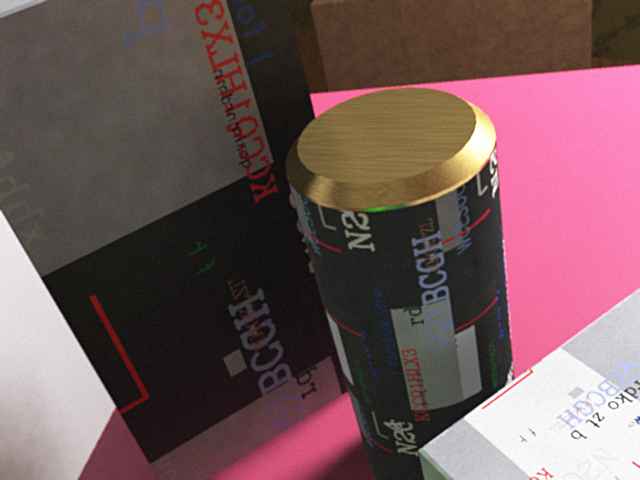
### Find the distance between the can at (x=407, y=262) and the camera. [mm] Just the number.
176

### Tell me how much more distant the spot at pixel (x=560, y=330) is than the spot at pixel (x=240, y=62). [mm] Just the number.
91

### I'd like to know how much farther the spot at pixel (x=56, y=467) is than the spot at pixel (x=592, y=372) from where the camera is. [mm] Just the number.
541

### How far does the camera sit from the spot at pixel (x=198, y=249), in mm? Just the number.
228

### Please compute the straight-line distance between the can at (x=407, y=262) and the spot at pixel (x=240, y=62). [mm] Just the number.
77

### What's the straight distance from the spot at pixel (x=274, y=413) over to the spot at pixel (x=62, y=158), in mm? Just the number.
132

